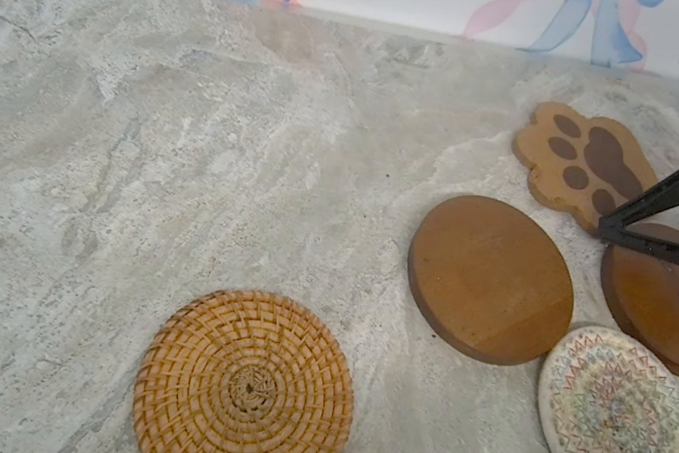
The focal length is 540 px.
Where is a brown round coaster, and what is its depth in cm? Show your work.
Location: (246, 377)
Edge pixels: (134, 404), (352, 404)
Size in the image = 352 − 134 = 218 px
Actual size ≈ 10.5 cm
Distance = focal length × actual size / size in the image = 540 × 10.5 / 218 = 26.0 cm
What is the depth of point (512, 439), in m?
0.30
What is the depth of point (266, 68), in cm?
38.8
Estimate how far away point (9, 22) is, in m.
0.35
